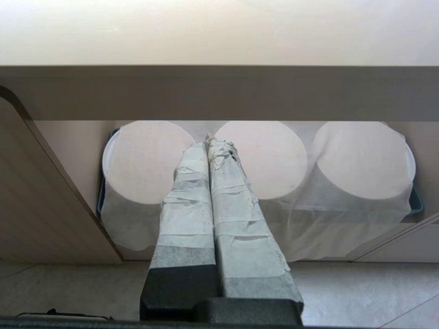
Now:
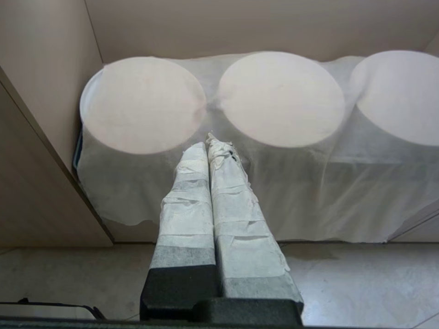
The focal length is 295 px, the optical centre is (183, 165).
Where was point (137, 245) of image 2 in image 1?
[142, 261]
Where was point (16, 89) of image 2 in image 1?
[68, 173]
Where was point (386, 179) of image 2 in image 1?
[338, 221]
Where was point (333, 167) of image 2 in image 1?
[296, 213]
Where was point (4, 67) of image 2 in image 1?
[63, 162]
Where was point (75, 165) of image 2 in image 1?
[99, 210]
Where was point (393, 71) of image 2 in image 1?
[347, 134]
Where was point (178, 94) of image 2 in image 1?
[178, 153]
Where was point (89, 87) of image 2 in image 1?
[109, 145]
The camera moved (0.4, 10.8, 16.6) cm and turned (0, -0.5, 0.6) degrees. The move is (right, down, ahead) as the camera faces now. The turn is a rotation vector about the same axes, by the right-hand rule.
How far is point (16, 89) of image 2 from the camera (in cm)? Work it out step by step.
Match in image 1: (68, 173)
Lens distortion: small
Without the rotation = (68, 173) rotated by (0, 0.5, -0.6) degrees = (71, 174)
Parallax in y = 174 - 89 = 85 px
Pixels from centre = 174 - 165 = 9 px
Depth = (focal length * move down - pixels from centre * move ahead) / parallax = (295 * 10.8 - 9 * 16.6) / 85 = (3186 - 149.4) / 85 = 3036.6 / 85 = 35.7 cm
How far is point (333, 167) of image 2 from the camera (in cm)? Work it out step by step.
Match in image 1: (296, 213)
Lens distortion: small
Without the rotation = (296, 213) rotated by (0, 0.5, -0.6) degrees = (299, 212)
Parallax in y = 212 - 167 = 45 px
Pixels from centre = 212 - 165 = 47 px
Depth = (focal length * move down - pixels from centre * move ahead) / parallax = (295 * 10.8 - 47 * 16.6) / 45 = (3186 - 780.2) / 45 = 2405.8 / 45 = 53.5 cm
